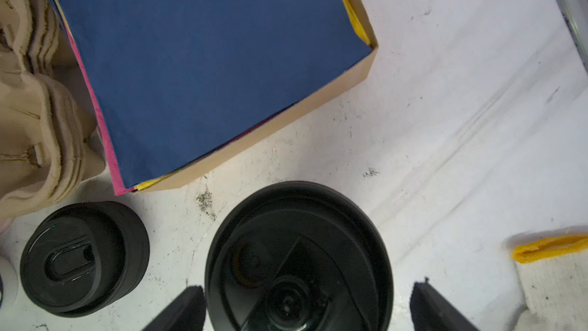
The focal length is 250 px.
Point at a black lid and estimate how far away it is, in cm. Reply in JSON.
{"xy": [84, 261], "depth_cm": 20.4}
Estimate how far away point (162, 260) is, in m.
0.237
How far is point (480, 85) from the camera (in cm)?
21.5
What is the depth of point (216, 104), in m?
0.183
